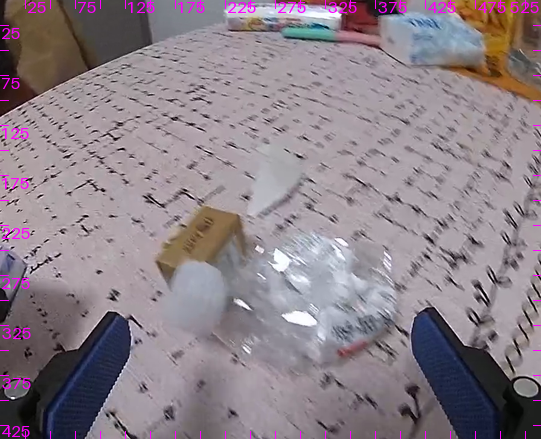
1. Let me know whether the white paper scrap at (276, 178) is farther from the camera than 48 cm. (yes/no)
no
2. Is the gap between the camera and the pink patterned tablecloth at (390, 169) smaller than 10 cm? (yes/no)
no
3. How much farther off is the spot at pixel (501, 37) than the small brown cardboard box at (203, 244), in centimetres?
31.4
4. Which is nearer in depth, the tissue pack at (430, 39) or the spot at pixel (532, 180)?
spot at pixel (532, 180)
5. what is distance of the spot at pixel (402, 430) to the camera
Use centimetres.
13.8
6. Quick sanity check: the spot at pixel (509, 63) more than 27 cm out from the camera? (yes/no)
yes
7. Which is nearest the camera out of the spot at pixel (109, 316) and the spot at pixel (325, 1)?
spot at pixel (109, 316)
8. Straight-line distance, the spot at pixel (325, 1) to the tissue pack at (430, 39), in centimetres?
21.9
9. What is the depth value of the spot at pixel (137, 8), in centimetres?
161.6
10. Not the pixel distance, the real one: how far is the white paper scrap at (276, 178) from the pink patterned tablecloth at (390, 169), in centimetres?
8.9
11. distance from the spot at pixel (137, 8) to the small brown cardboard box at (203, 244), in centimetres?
192.9
